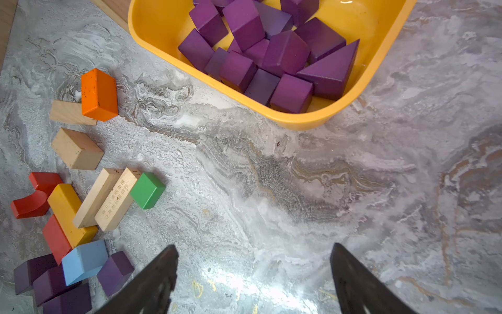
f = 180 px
Q: width of the green block at (149, 188) (mm)?
A: Roughly 32 millimetres.
Q: What is the distance between the camera and the purple brick at (328, 73) (mm)?
A: Roughly 151 millimetres.
Q: Depth estimate for the light blue block at (84, 261), please. Report lengths in mm.
A: Roughly 203 millimetres.
